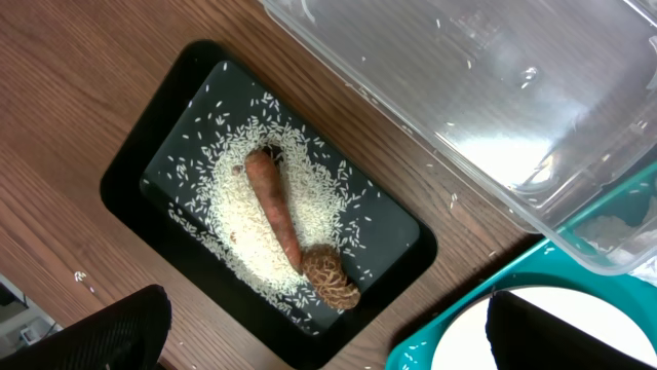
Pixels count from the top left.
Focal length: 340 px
The approach-axis offset between the TCP and the black tray at (304, 333) is 173 millimetres.
Right now, the carrot stick at (259, 163) is 217 millimetres from the gripper tips.
For the TCP to aim directly at the black tray at (304, 333), the required in-plane correction is 26 millimetres left and 218 millimetres down.
